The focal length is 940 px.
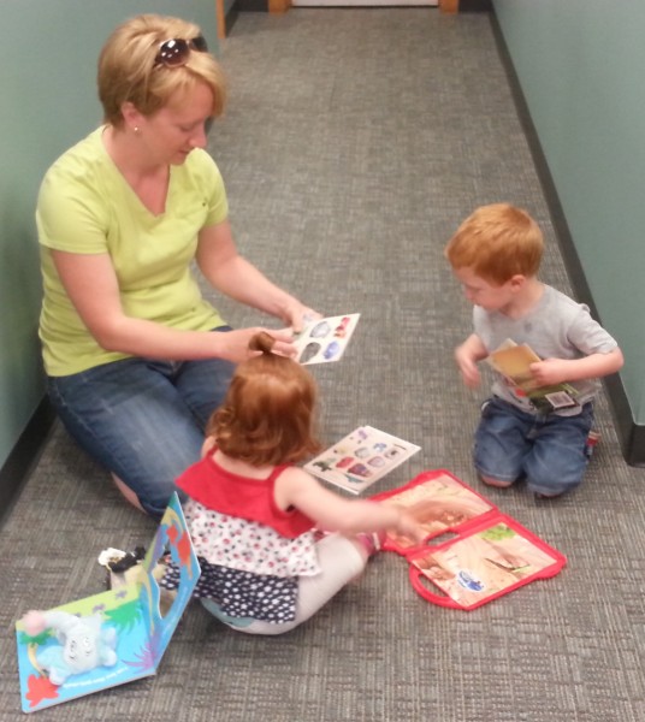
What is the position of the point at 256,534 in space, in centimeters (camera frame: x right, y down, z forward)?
(-11, 30, 159)

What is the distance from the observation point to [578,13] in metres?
2.92

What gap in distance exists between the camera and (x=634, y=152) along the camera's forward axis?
2.18m

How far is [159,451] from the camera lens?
6.17 ft

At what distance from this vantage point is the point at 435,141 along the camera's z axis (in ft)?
12.4

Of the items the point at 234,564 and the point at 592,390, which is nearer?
the point at 234,564

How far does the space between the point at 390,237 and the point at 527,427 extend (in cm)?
118

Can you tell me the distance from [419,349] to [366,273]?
45 cm

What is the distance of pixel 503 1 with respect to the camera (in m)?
4.76

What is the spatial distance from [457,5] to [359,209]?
105 inches

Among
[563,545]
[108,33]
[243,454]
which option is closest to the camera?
[243,454]

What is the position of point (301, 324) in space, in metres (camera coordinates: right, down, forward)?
(-0.05, -0.08, 2.00)

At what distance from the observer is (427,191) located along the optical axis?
339cm

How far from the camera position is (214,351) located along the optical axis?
1.83 meters

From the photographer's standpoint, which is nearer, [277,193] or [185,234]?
[185,234]

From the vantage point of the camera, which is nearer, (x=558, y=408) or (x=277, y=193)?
(x=558, y=408)

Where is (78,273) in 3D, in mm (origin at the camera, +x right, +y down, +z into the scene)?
(-469, -168, 1802)

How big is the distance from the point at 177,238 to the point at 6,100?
473 mm

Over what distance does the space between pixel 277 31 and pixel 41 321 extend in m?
3.51

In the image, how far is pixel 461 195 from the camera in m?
3.34

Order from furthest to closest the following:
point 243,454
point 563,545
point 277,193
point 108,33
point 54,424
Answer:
point 277,193 > point 108,33 > point 54,424 > point 563,545 > point 243,454

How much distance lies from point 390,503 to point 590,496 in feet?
1.43

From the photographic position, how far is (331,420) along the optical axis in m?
2.26
